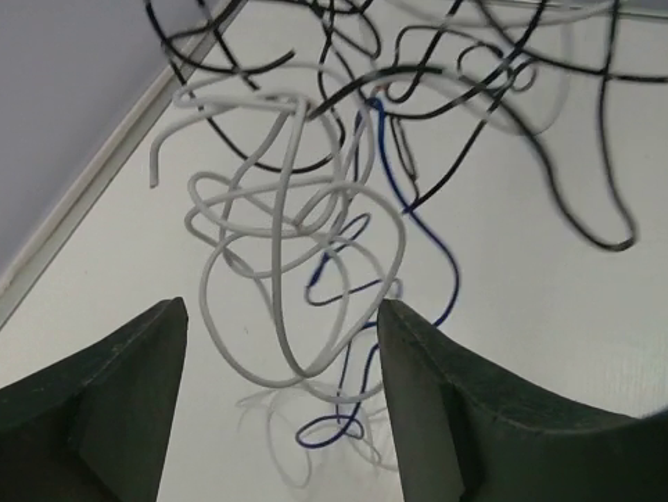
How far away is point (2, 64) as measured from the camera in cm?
41.0

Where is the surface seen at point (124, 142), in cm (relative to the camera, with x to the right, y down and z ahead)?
(-21.5, -11.1, 54.1)

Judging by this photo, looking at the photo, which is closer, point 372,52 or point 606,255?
point 606,255

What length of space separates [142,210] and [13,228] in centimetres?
11.3

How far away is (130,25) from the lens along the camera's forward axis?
538 mm

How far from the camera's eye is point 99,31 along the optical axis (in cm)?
49.9

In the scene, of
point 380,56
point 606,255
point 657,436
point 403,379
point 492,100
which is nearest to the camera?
point 657,436

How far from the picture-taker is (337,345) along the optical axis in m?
0.39

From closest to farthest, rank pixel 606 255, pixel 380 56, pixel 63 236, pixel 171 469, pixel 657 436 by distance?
pixel 657 436 → pixel 171 469 → pixel 606 255 → pixel 63 236 → pixel 380 56

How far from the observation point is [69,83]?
18.99 inches

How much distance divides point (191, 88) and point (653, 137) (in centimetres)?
43.7

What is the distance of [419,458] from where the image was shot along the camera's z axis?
0.324ft

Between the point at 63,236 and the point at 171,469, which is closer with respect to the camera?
the point at 171,469

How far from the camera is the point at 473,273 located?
420mm

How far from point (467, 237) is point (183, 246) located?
0.772ft

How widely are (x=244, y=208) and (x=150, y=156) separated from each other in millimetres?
123

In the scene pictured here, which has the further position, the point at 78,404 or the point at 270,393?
the point at 270,393

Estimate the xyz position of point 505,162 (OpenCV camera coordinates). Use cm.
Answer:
(14.9, -7.7, 48.1)

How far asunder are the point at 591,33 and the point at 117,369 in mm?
618

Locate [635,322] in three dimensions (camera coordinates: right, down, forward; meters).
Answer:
(0.210, 0.050, 0.388)

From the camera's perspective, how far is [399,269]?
427 mm

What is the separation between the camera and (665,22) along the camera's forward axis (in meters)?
0.57

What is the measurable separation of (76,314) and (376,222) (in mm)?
256
